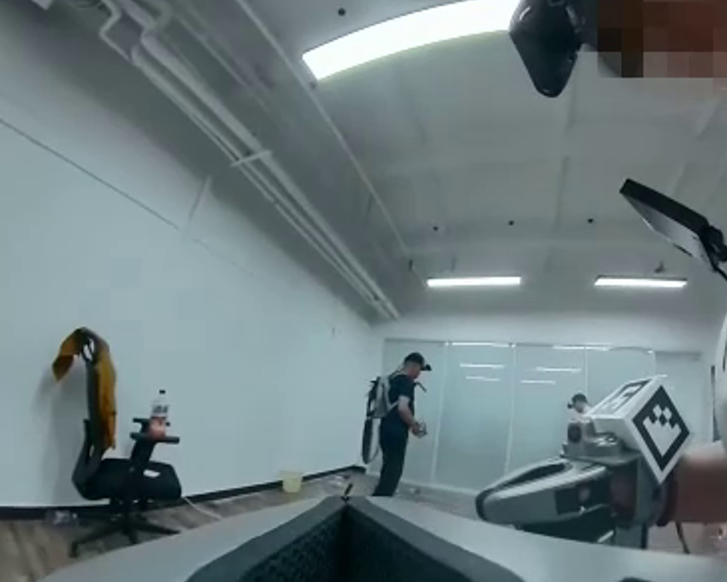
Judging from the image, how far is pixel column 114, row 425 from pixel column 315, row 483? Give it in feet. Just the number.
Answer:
8.9
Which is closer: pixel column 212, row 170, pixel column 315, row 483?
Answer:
pixel column 212, row 170
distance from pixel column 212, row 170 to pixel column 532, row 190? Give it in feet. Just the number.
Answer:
11.2
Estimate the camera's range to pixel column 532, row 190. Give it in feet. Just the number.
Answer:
11.1
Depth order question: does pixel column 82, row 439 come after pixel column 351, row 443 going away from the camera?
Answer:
No.
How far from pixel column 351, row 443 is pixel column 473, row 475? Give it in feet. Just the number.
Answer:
6.3
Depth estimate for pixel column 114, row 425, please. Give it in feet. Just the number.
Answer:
3.7
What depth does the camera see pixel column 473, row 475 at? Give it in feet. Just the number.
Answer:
12.0
